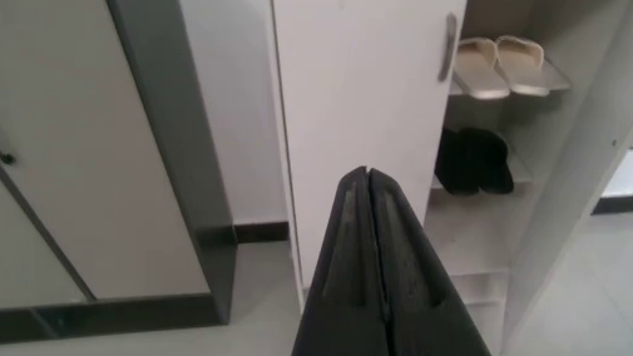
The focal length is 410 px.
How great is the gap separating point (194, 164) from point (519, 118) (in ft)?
2.270

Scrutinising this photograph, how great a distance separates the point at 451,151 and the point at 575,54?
285mm

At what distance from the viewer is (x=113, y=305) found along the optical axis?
96.9 centimetres

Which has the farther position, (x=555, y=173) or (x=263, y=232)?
(x=263, y=232)

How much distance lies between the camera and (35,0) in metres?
0.509

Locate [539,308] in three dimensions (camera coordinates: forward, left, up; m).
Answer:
(0.991, -0.567, -0.332)

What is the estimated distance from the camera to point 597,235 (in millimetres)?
1155

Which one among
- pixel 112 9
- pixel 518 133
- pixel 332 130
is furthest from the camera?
pixel 518 133

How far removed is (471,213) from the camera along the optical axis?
103.6cm

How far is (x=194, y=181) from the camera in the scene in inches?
31.95

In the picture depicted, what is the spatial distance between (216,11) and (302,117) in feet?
1.086

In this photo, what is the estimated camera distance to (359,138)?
26.21 inches

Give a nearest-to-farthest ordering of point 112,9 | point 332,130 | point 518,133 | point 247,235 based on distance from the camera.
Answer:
point 112,9, point 332,130, point 518,133, point 247,235

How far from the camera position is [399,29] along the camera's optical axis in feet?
1.832

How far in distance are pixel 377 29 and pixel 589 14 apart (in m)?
0.376

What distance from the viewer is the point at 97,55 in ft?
1.831

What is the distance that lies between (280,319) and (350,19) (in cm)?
73.3

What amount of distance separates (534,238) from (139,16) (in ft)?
2.676

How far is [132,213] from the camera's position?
0.738 m

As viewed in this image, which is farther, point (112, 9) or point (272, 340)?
point (272, 340)

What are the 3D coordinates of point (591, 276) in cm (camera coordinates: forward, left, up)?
(106.1, -75.0, -26.8)

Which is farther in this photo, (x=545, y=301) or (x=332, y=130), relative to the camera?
(x=545, y=301)

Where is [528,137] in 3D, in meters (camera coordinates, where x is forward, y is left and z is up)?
(0.839, -0.445, 0.085)
